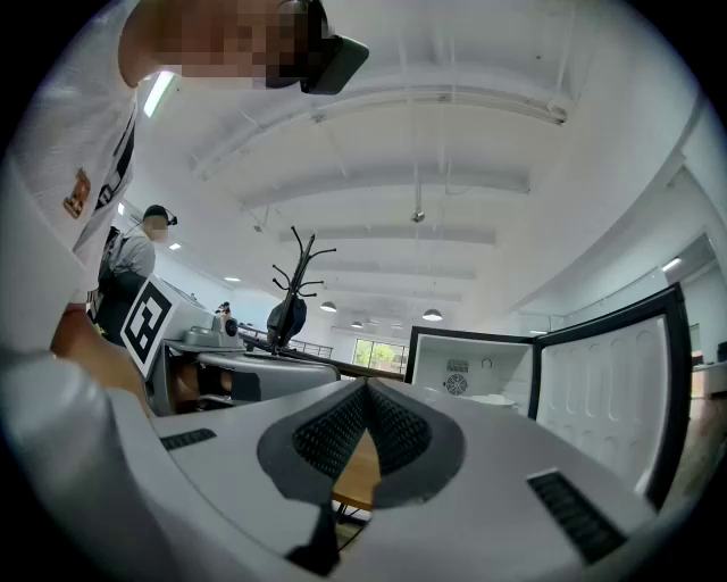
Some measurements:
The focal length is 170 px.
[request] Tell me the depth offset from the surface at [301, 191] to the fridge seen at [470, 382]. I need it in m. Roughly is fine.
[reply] -3.0 m
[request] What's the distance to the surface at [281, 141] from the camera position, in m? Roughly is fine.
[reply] 2.4 m
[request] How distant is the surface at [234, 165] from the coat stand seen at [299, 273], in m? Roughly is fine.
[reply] 4.1 m
